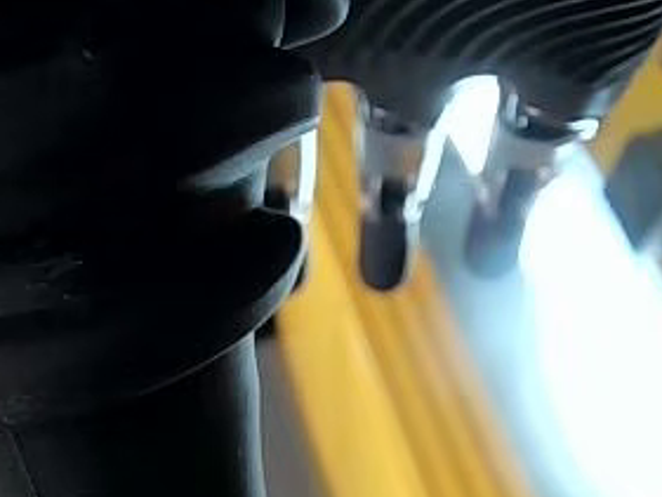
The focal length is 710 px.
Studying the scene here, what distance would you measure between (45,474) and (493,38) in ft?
0.32

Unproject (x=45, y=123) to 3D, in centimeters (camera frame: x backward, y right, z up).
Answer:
(-5.2, -2.0, 0.9)

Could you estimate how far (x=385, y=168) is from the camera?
0.18 meters

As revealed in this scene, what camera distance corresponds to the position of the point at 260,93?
0.06 m

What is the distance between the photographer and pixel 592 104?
0.493ft

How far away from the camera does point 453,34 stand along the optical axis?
0.399 ft

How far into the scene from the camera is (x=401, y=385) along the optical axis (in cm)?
36.9

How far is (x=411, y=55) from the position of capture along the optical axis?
0.13 m

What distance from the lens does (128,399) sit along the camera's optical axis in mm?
62

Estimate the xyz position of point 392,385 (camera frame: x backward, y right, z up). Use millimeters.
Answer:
(-366, 32, -70)

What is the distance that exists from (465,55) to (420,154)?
0.153 ft

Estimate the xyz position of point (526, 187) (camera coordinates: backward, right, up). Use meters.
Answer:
(-0.172, 0.044, 0.013)

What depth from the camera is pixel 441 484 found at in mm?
339

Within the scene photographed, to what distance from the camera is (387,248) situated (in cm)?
19.6
